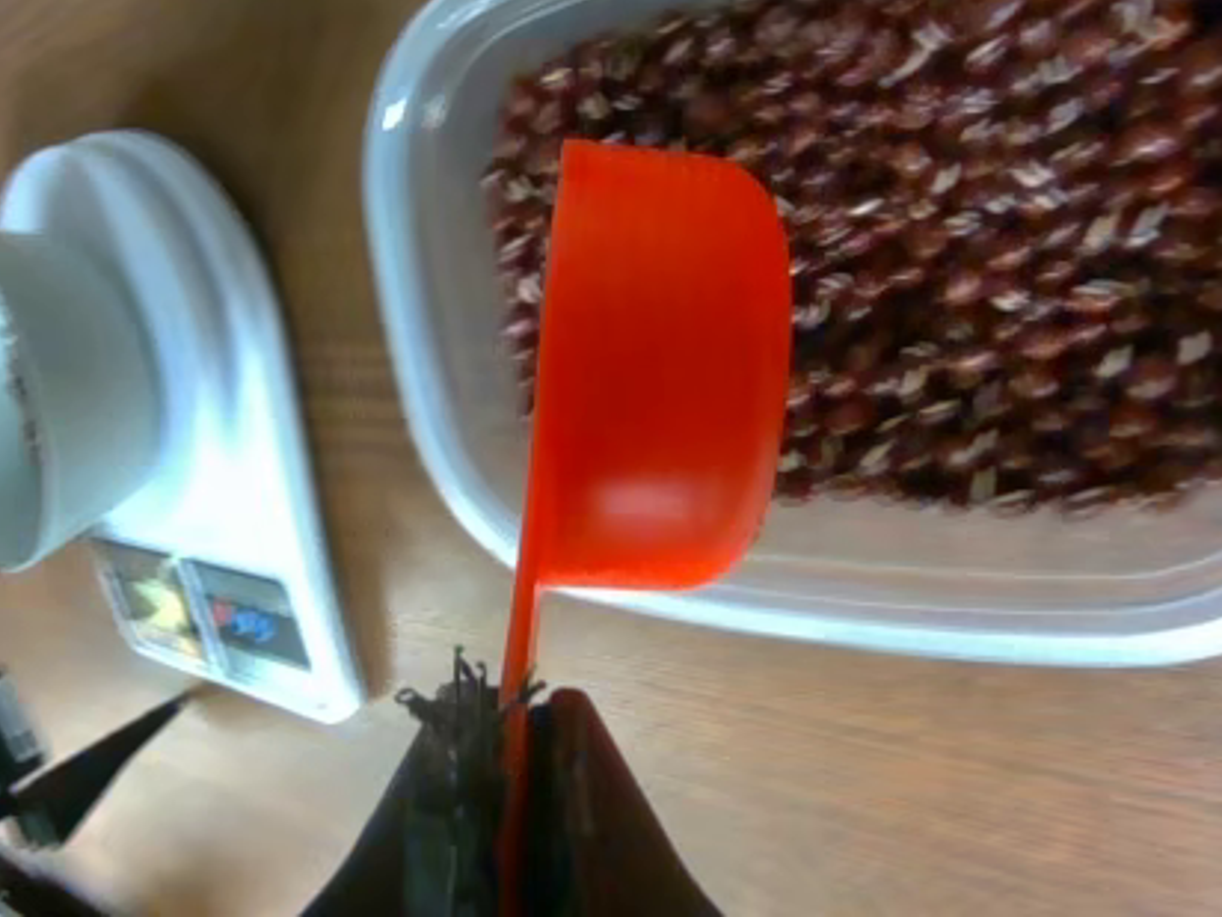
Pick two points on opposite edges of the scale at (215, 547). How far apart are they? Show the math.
True size ≈ 22.1 cm
Edges: (98, 136), (267, 698)
Size in the image = √((267 - 98)² + (698 - 136)²) = 587 px
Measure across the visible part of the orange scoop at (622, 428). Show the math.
True size ≈ 2.6 cm
Edges: (536, 419), (778, 445)
Size in the image = √((778 - 536)² + (445 - 419)²) = 243 px
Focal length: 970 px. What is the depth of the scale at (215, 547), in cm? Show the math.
Depth = focal length · true size / size in the image = 970 · 22.1 / 587 = 36.5 cm
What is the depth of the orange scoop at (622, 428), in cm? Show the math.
Depth = focal length · true size / size in the image = 970 · 2.6 / 243 = 10.4 cm
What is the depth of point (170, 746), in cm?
48.1
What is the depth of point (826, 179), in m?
0.167
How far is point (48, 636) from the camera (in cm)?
54.4
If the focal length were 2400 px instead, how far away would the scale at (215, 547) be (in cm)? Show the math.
Depth = focal length · true size / size in the image = 2400 · 22.1 / 587 = 90.4 cm
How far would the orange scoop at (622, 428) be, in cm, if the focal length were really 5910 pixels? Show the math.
Depth = focal length · true size / size in the image = 5910 · 2.6 / 243 = 63.2 cm
